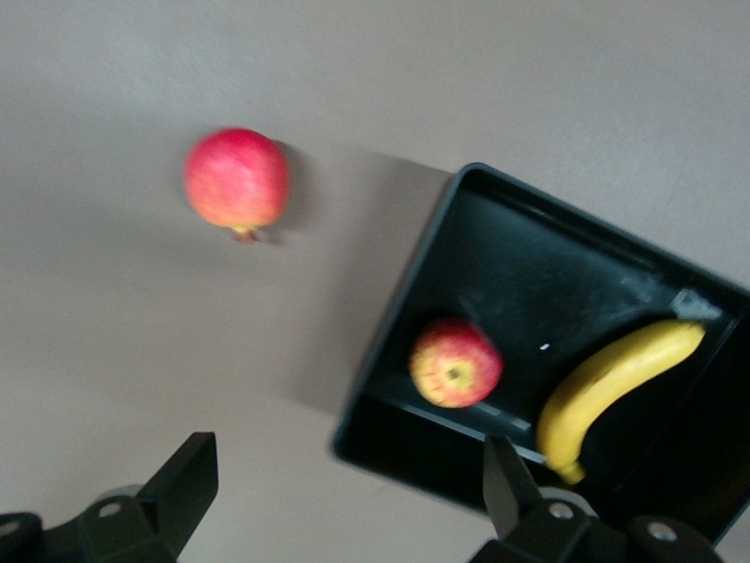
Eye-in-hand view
| distance from camera to the apple at pixel column 454, row 360 | 36.0cm |
| distance from camera to the banana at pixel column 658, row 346 | 38.3cm |
| TCP lateral offset to the apple at pixel column 454, row 360 | 7.0cm right |
| L/R offset from the jaws to the banana | 24.7cm right |
